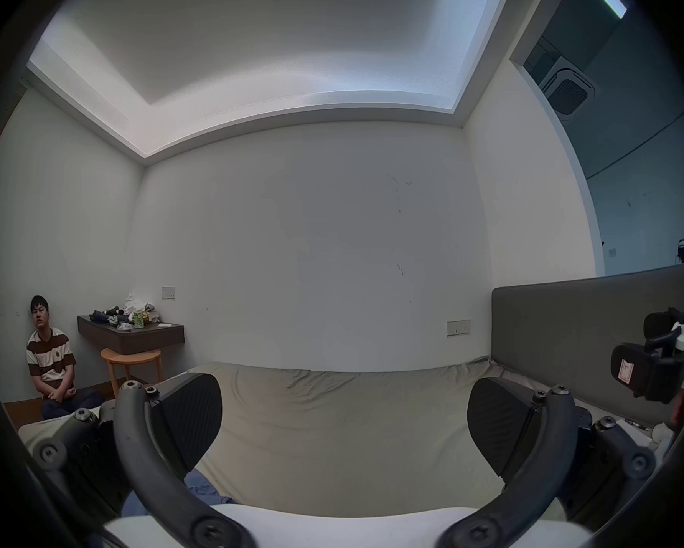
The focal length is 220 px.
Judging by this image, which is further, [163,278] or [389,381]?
[163,278]

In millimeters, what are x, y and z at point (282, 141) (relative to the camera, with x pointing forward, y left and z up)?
(1512, 490, 1069)

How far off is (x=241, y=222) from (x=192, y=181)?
756mm

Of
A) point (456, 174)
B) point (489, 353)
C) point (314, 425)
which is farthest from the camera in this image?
point (456, 174)

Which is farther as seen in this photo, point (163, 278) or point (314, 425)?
point (163, 278)

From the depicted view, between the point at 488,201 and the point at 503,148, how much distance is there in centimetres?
40.2

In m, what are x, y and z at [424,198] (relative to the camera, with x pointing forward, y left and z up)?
(1.393, -0.572, 0.526)

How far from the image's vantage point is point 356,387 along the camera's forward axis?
1.071 m

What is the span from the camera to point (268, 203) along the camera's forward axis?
1.458m

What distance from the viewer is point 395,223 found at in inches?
54.63

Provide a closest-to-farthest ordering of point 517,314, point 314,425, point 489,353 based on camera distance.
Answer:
point 314,425
point 517,314
point 489,353

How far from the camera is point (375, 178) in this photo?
142.8 centimetres

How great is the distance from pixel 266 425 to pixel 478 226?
5.586 ft

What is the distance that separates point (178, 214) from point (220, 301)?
90.2 centimetres

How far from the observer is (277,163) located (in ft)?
4.885

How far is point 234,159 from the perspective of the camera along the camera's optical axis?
152.5 cm

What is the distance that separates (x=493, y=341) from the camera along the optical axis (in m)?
1.186

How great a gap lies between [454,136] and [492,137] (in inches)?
16.78

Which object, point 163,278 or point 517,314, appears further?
point 163,278

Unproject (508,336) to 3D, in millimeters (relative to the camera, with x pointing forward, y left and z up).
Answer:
(1038, -1001, -384)

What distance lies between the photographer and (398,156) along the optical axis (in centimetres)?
143.8

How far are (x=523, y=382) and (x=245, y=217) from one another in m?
2.026

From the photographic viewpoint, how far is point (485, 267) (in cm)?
131.7
